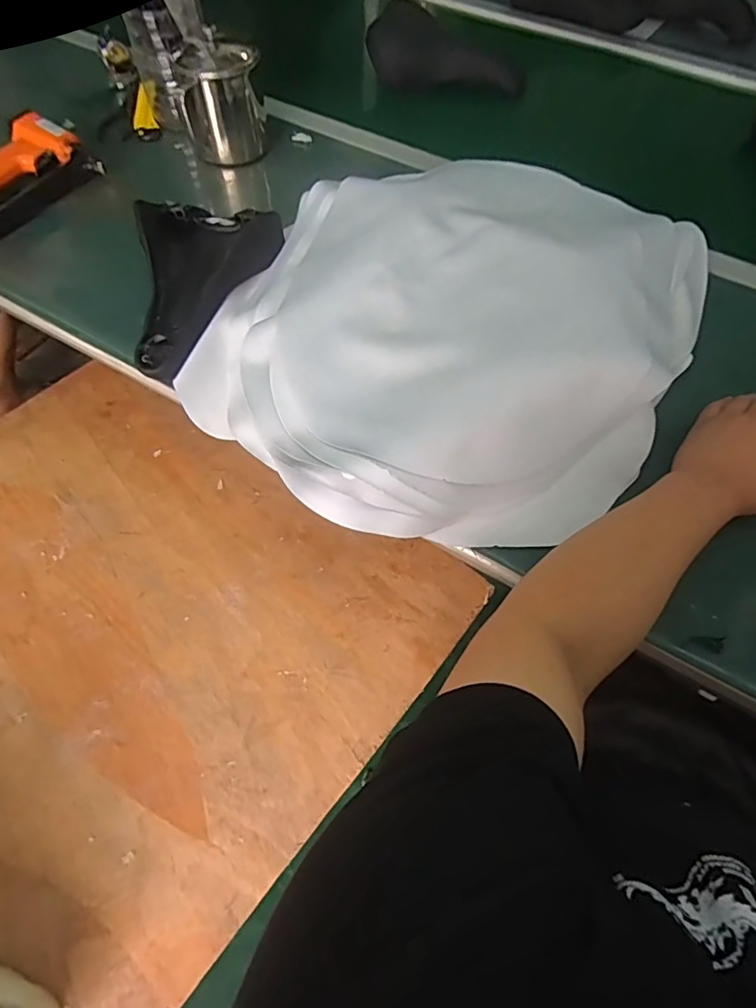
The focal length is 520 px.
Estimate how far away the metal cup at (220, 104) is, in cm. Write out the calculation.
Edges: (216, 38), (229, 168)
Physical span ≈ 18.0 cm
Span in the image = √((229 - 216)² + (168 - 38)²) = 131 px
Depth = focal length × physical span / span in the image = 520 × 18.0 / 131 = 71.5 cm
